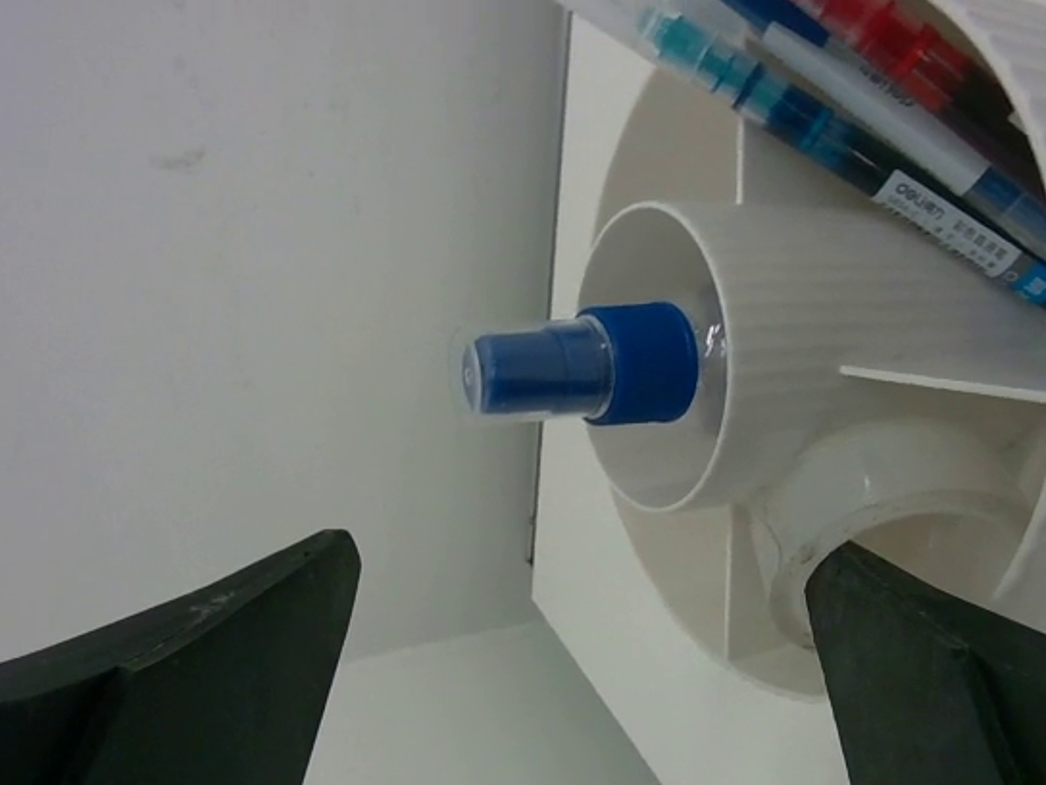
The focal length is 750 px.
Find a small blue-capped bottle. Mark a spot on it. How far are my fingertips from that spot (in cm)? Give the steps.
Where the fingertips would meet: at (577, 550), depth ≈ 14.9 cm
Small blue-capped bottle: at (629, 362), depth ≈ 12.7 cm
Ahead = object depth − fingertip depth = 12.7 − 14.9 = -2.2 cm
Right of the fingertips ≈ 1.0 cm
Down from the fingertips ≈ -3.4 cm
Distance = √(ahead² + right² + down²) = √((-2.2)² + 1.0² + (-3.4)²) = 4.2 cm
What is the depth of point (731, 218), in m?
0.134
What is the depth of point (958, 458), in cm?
13.6
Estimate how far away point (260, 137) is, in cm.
43.8
